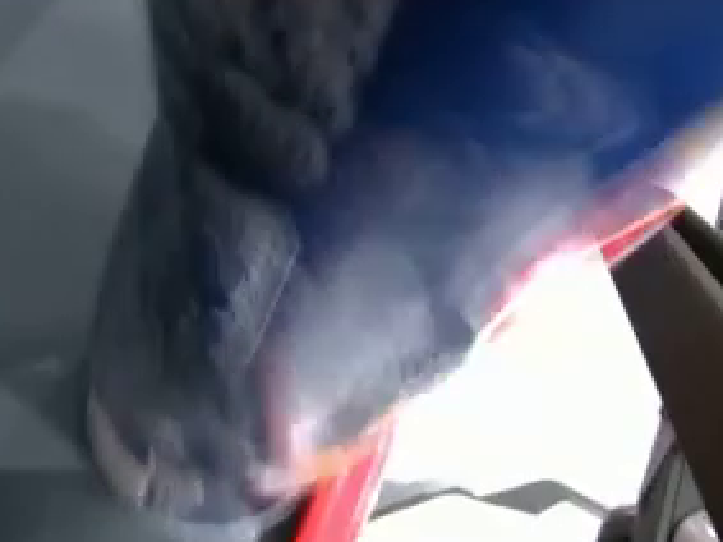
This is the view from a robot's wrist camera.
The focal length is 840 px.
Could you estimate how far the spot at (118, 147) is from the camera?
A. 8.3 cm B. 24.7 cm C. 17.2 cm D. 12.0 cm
B
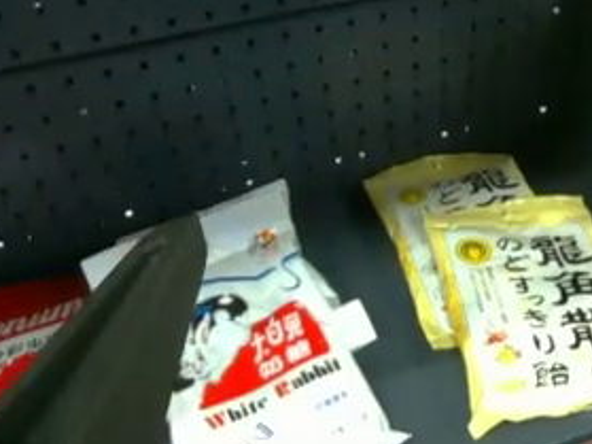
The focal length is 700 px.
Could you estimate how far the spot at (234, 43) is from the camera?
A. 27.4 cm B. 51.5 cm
B
